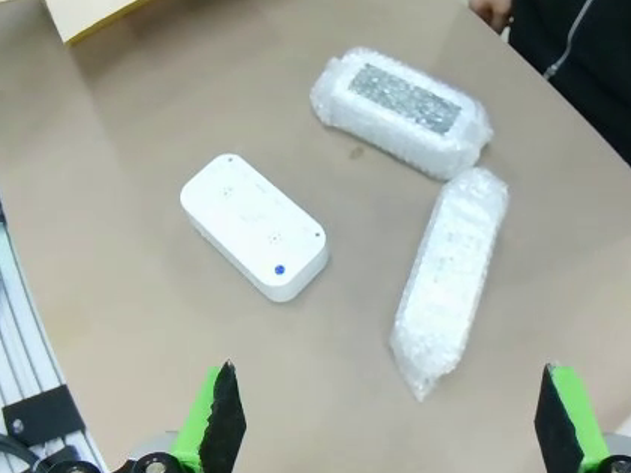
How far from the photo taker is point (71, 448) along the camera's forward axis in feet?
1.857

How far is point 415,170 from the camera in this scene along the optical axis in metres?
0.531

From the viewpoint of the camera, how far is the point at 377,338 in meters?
0.466

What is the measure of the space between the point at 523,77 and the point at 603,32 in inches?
4.43

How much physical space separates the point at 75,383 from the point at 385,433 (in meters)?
0.283

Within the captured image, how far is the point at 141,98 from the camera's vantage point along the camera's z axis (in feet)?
1.939

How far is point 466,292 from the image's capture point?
15.63 inches

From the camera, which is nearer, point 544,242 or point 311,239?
point 311,239

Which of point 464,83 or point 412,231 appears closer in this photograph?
point 412,231

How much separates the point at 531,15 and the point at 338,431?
1.875ft

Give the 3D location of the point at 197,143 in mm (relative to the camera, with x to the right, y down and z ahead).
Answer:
(-125, -97, 560)

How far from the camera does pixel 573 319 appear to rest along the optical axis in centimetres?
45.9

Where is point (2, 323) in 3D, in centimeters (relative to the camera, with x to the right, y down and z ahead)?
(-42.0, 11.7, 64.2)

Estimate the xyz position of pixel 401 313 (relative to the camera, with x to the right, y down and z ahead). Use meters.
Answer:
(0.064, 0.057, 0.401)

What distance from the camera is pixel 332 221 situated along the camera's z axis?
0.514 meters

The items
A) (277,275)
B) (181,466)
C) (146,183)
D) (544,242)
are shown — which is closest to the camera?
(181,466)

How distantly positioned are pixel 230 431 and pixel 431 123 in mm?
415

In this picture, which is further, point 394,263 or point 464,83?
point 464,83

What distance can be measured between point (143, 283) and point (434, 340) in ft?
0.906

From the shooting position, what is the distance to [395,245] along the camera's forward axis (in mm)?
500

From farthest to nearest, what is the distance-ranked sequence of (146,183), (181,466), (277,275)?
1. (146,183)
2. (277,275)
3. (181,466)

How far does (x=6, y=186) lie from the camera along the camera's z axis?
0.557 m

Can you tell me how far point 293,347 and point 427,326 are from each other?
0.429 ft
